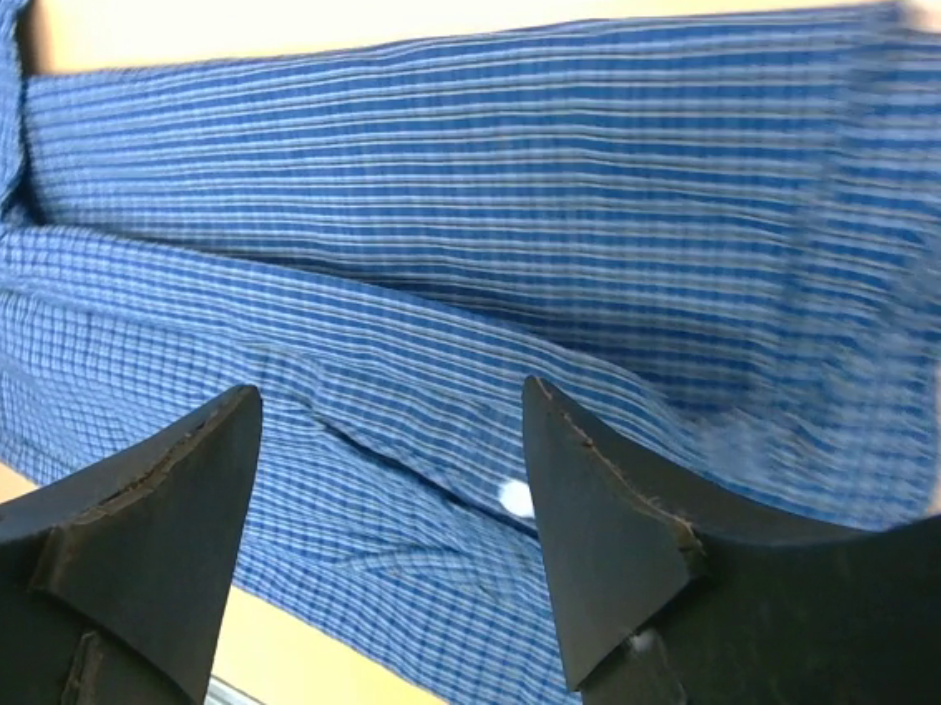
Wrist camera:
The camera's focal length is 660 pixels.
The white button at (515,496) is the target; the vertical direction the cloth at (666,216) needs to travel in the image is down.
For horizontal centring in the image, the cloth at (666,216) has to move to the left.
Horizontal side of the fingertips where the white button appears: right
